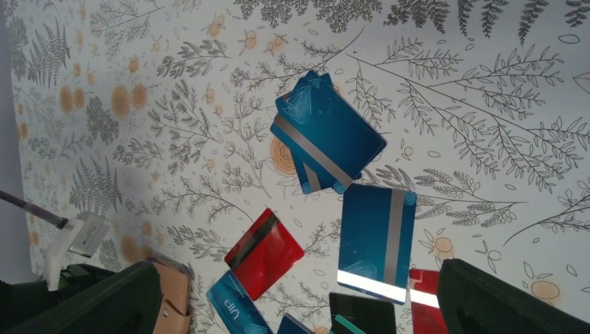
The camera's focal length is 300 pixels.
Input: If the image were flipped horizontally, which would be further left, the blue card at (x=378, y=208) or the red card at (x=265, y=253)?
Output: The blue card.
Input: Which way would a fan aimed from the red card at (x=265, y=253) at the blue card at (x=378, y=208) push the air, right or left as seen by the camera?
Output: Right.
